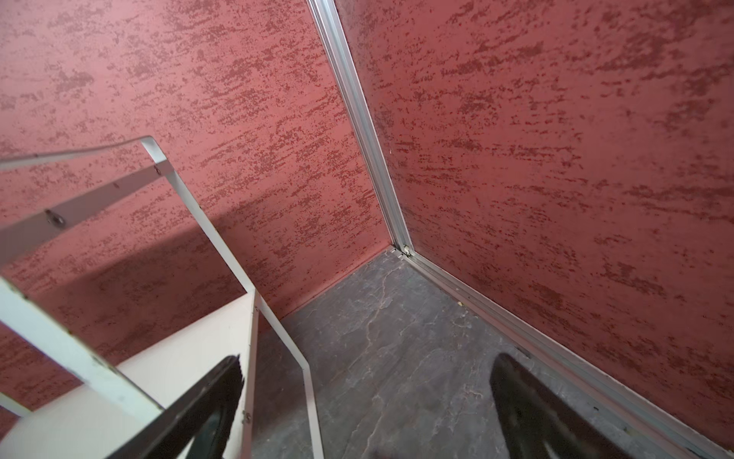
Input: The spot at pixel x=61, y=279 is how far from the camera? A rough figure will do.
Output: 389 millimetres
Input: How far is the spot at pixel x=644, y=352 from me, looking through this camera? A rough figure will do.
Output: 259 millimetres
Input: I need to know: is the spot at pixel x=182, y=441 nearer the camera than the spot at pixel x=191, y=16 is?
Output: yes
Input: Tell me how far into the scene the spot at pixel x=452, y=179 sits, measured from the camera. A rough figure will do.
Output: 387 millimetres
Input: What's the camera's distance to the spot at pixel x=343, y=170? A rough figure will do.
Output: 545 millimetres
Input: Work out how far the spot at pixel x=231, y=166 is from the camera's viewpoint. A rough figure will do.
Output: 449 millimetres
